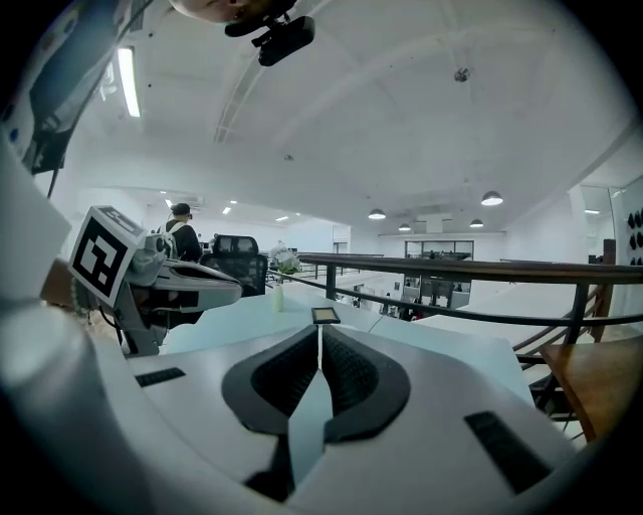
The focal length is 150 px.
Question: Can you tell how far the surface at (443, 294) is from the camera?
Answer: 15.7 feet

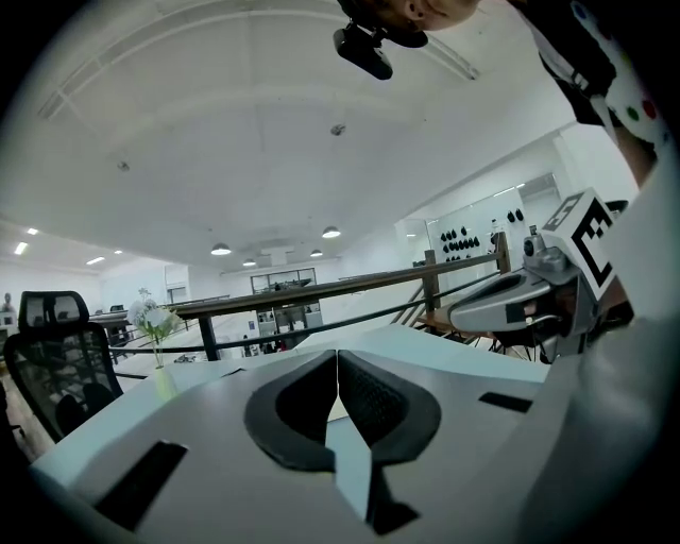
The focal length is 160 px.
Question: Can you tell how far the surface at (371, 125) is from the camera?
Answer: 6.4 feet

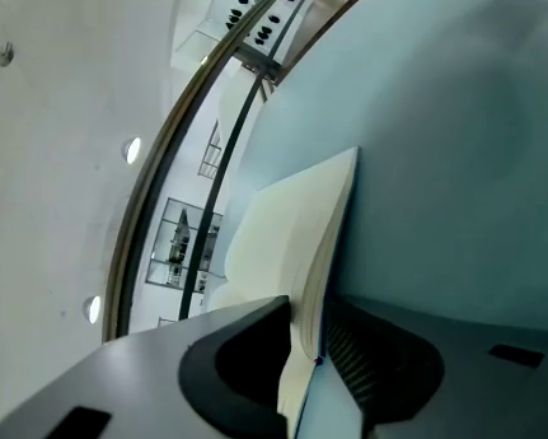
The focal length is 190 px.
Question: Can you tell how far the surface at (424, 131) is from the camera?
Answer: 0.3 feet

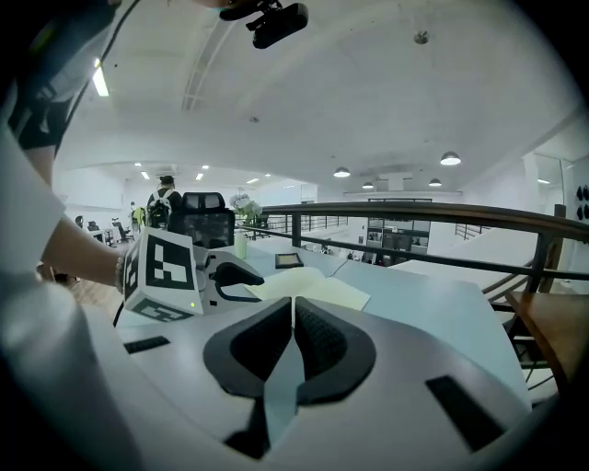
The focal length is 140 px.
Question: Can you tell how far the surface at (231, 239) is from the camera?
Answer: 3.3 feet

